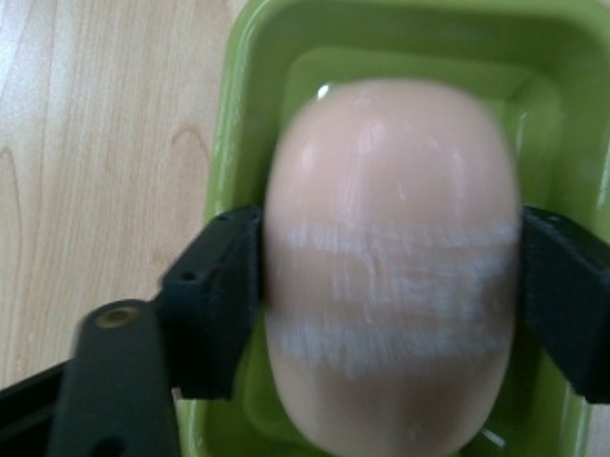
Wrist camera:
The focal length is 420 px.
Find the green soap dish and give the pixel.
Answer:
(607, 115)
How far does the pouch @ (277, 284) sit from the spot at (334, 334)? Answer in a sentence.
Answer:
I'd need a view that shows the pouch, and this one doesn't.
I need the actual distance from the spot at (101, 250) to the spot at (92, 44), not the on-screen one. Tell me briefly.
Answer:
Around 0.067m, point to point.
